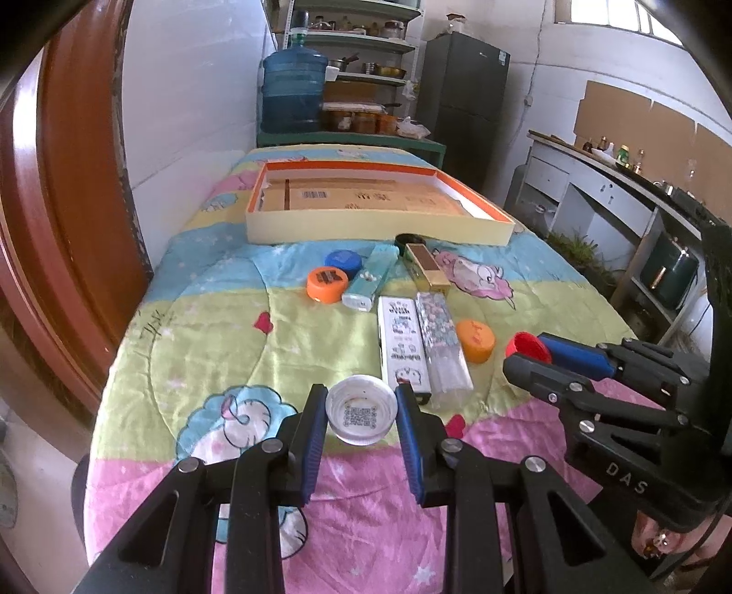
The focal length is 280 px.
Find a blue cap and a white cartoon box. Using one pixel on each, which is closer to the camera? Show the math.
Blue cap: pixel (343, 261), depth ≈ 21.7 cm
White cartoon box: pixel (403, 340), depth ≈ 16.5 cm
Comparison: 16.5 < 21.7
Closer to the camera: white cartoon box
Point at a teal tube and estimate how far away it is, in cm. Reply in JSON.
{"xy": [371, 276], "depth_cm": 20.7}
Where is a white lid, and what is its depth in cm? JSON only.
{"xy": [361, 415], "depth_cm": 11.5}
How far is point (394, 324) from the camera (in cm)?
17.4
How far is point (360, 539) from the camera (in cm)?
9.1
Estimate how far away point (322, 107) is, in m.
0.92
